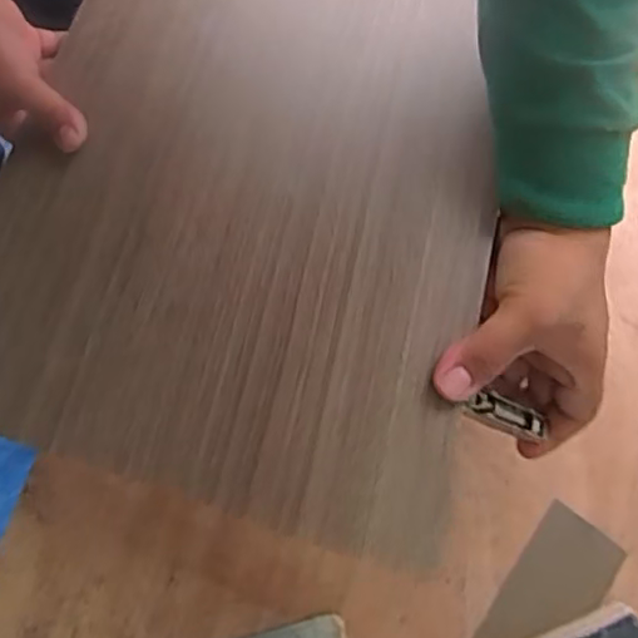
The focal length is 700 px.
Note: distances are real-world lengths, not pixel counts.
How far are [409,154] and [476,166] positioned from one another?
0.040 meters

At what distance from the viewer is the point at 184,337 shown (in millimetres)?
405

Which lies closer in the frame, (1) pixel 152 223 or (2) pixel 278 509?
(2) pixel 278 509

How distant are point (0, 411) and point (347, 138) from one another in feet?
0.869

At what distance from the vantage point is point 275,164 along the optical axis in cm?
43.1

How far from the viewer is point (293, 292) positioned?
408 mm

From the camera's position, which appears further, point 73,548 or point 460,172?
point 73,548

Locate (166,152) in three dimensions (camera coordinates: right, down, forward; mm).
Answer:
(-100, -109, 438)

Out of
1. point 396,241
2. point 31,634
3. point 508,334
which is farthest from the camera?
point 31,634

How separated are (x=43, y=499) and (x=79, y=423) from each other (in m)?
0.131

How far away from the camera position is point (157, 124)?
444 millimetres

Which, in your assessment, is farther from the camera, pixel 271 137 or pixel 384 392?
pixel 271 137

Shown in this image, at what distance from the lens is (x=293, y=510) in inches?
14.93

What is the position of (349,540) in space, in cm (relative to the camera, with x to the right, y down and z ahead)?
(1.2, 10.7, 37.4)

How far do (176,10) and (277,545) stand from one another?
1.267 feet

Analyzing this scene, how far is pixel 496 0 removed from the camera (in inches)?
13.65

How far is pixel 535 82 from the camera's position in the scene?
1.155 feet

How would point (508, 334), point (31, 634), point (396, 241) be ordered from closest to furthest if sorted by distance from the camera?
point (508, 334) → point (396, 241) → point (31, 634)

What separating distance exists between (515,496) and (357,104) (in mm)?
299

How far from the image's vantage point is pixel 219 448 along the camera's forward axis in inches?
15.33

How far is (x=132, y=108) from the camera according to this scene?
446 millimetres

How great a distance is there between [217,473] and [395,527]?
0.307 ft

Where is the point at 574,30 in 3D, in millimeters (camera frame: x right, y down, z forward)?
(123, -140, 337)
